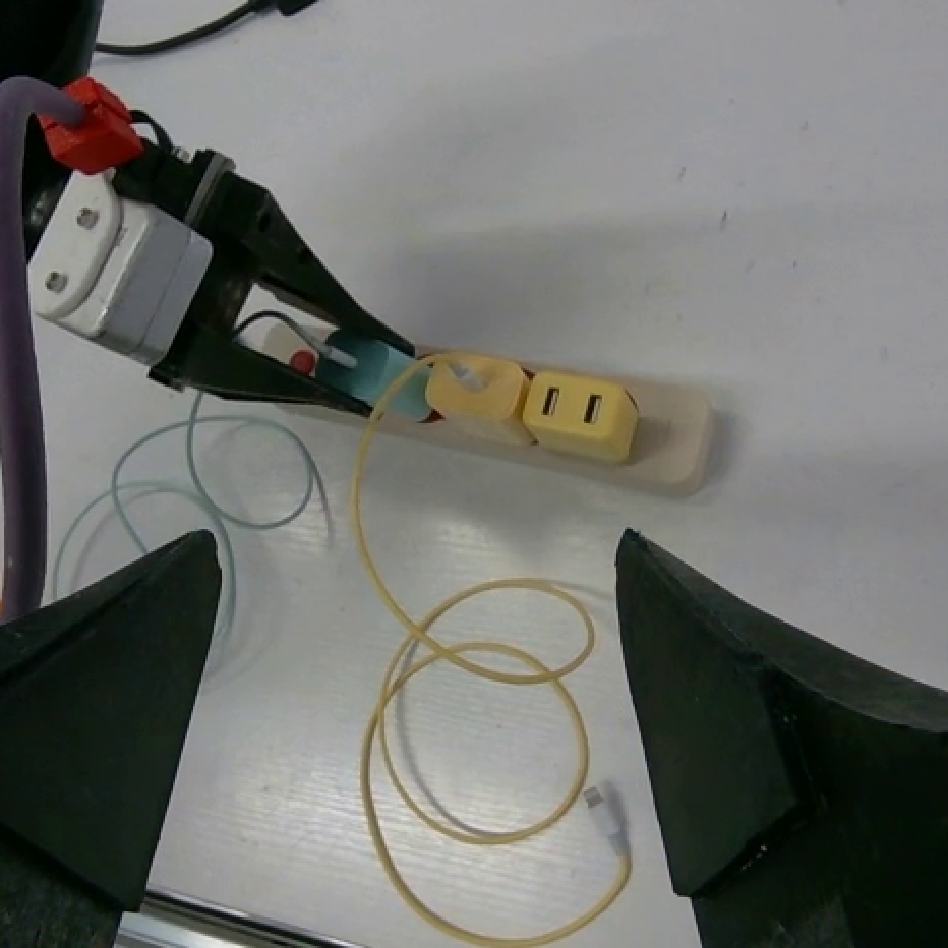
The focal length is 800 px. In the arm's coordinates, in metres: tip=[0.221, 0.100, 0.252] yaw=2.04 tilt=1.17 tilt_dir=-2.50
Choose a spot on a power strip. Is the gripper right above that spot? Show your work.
Power strip: at (680, 440)
Spot straight below the gripper: (643, 624)
Offset right in the image ~ 0.026 m
Offset up in the image ~ 0.079 m
Image right, in the arm's axes = (cos(yaw), sin(yaw)) = (cos(2.04), sin(2.04)) = (-0.452, 0.892)
Image up, in the arm's axes = (-sin(yaw), cos(yaw)) = (-0.892, -0.452)
Move = offset right * image right + offset up * image up = 0.026 * (-0.452, 0.892) + 0.079 * (-0.892, -0.452) = (-0.082, -0.013) m
New position = tip + move = (0.221, 0.100) + (-0.082, -0.013) = (0.139, 0.087) m
Distance to move = sqrt((-0.082)**2 + (-0.013)**2) = 0.083 m
Lined up (within 0.02 m)? 0.083 >= 0.02, so no
